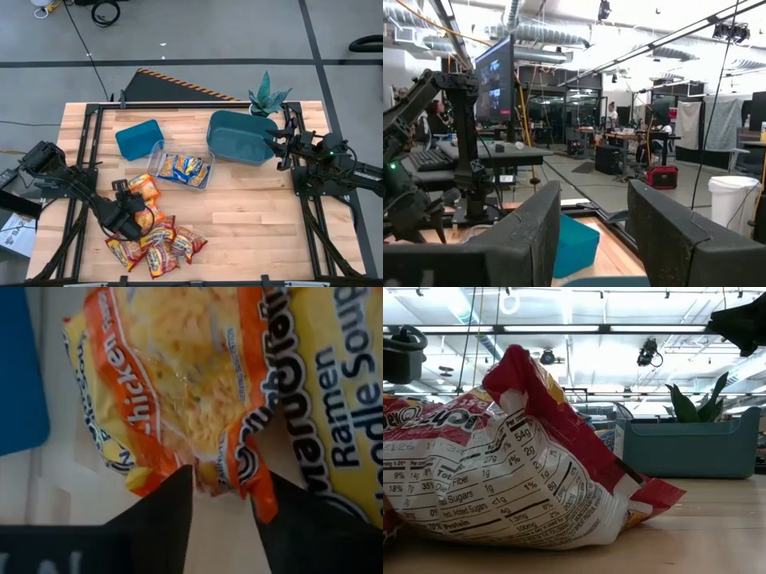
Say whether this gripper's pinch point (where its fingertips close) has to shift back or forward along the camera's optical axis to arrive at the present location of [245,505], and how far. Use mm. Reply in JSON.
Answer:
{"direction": "forward", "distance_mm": 27}

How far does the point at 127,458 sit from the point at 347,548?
0.271 feet

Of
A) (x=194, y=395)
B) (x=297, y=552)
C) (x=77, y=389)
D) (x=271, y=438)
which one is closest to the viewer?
(x=297, y=552)

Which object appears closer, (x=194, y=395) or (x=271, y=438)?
(x=194, y=395)

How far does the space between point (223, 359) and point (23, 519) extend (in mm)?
256

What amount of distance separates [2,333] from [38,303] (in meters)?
0.035

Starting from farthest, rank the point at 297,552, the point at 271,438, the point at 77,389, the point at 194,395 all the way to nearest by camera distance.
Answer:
the point at 77,389, the point at 271,438, the point at 194,395, the point at 297,552

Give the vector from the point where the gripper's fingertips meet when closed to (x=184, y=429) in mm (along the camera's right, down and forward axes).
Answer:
(-16, -21, -17)

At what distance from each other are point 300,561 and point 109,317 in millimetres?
99

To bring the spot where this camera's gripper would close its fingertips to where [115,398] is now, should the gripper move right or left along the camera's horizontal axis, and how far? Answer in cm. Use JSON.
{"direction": "left", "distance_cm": 4.4}

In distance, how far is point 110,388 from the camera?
0.101 meters

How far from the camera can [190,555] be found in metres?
0.157

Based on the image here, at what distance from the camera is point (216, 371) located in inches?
3.24

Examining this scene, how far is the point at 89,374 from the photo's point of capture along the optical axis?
10.6 centimetres

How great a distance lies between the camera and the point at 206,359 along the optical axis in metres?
0.082

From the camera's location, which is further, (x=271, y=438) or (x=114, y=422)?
(x=271, y=438)

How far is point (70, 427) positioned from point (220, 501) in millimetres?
128

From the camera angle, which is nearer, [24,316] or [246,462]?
[246,462]

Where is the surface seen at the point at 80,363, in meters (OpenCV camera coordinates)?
(-0.047, -0.028, 0.112)

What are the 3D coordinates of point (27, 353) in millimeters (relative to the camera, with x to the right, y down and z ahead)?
(-127, -61, 204)

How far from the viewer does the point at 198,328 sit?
8.0cm

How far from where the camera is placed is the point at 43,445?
216mm

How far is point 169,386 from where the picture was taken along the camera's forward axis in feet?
0.299

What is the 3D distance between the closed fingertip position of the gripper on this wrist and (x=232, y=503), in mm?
37

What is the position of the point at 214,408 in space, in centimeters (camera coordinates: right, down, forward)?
(0.8, -0.7, 8.5)

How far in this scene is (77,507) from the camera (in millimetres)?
204
